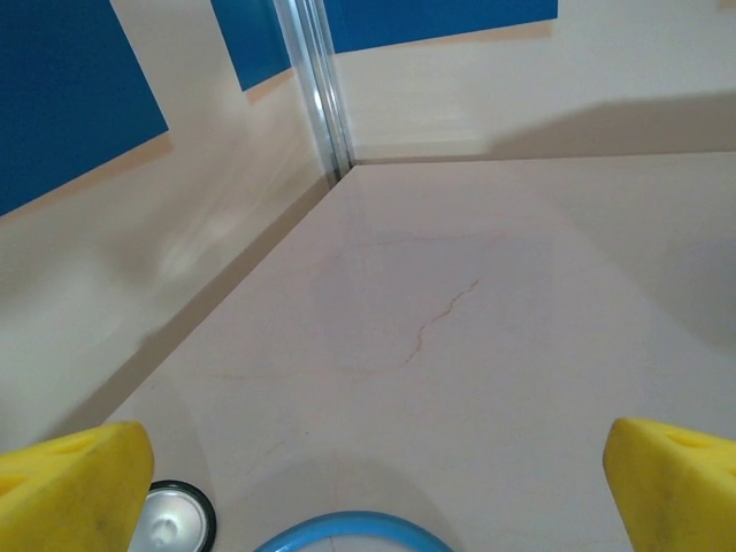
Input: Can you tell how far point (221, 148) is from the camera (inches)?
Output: approximately 17.1 in
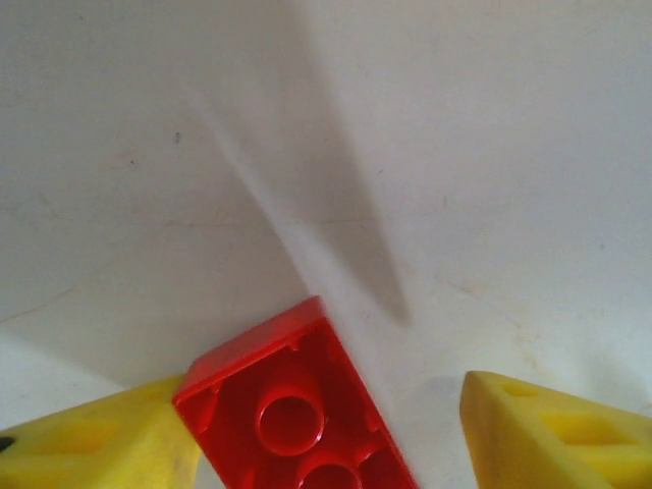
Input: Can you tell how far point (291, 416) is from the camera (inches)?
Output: approximately 3.1 in
